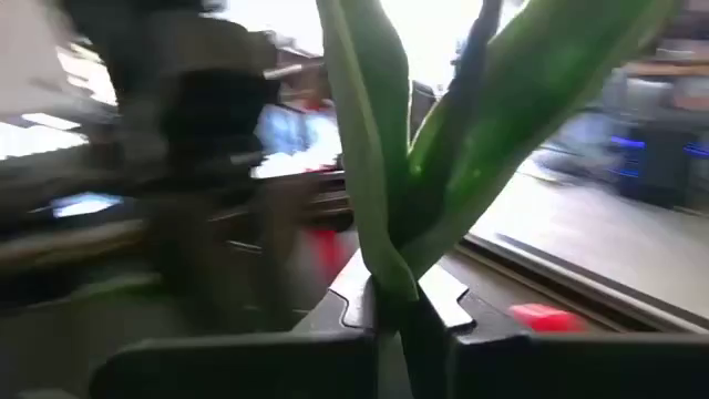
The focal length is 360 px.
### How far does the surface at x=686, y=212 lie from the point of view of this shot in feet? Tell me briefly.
About 7.6 ft from the camera.

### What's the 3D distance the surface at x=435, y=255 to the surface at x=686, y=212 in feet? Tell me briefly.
Somewhere around 10.0 ft.

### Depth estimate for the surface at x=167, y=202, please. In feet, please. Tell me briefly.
Estimated at 0.5 ft.

